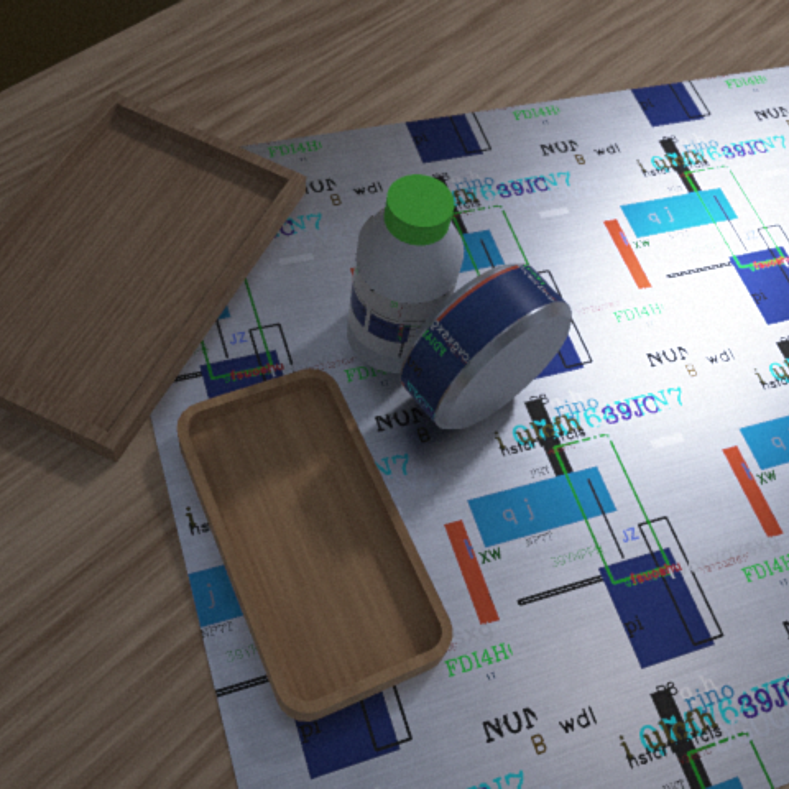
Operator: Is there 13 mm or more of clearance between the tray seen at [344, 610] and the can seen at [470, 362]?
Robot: Yes.
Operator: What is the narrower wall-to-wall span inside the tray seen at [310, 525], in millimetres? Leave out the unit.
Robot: 71
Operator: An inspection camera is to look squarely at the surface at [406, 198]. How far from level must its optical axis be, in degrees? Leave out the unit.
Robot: 90
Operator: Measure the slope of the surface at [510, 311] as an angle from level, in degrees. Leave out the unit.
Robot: 4
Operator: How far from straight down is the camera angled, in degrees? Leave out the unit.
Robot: 31
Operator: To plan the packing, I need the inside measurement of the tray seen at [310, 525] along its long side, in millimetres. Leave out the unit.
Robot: 146
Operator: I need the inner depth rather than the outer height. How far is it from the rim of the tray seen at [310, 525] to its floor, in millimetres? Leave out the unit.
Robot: 11
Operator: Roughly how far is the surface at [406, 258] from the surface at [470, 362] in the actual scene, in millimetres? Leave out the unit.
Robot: 55
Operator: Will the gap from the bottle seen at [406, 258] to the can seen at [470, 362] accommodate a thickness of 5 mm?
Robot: Yes.
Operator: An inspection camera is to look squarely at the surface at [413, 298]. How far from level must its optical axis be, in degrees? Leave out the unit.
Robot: 1
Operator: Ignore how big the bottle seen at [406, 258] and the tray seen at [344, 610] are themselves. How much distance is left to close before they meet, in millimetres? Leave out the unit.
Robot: 26
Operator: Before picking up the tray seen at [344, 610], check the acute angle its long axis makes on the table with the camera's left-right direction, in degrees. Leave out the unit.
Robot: 66
